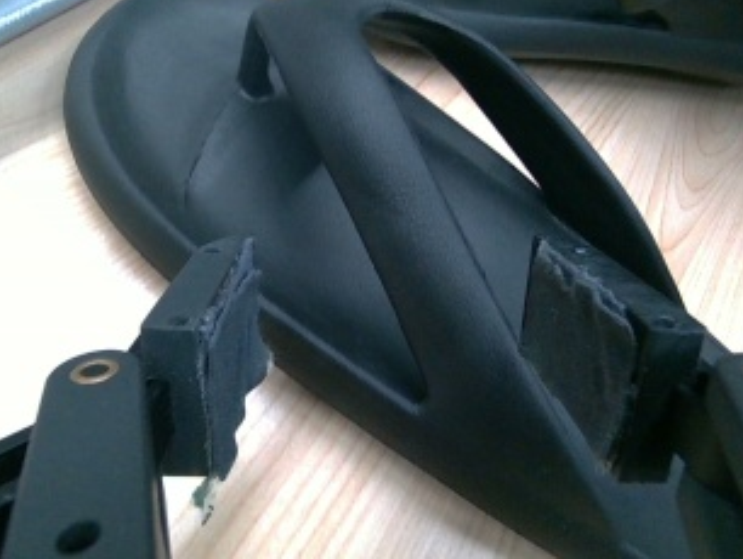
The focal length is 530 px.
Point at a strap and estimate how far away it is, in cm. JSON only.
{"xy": [455, 326], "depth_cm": 12.9}
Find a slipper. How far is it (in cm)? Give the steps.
Pixel: (248, 132)
Opposite edges: (310, 387), (543, 95)
Span in the image = sqrt((543 - 310)**2 + (387 - 95)**2) = 374 px
Real span ~ 11.7 cm
Depth = focal length * real span / span in the image = 530 * 11.7 / 374 = 16.6 cm
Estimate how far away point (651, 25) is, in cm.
26.1
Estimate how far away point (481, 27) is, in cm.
23.4
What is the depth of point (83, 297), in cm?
15.6
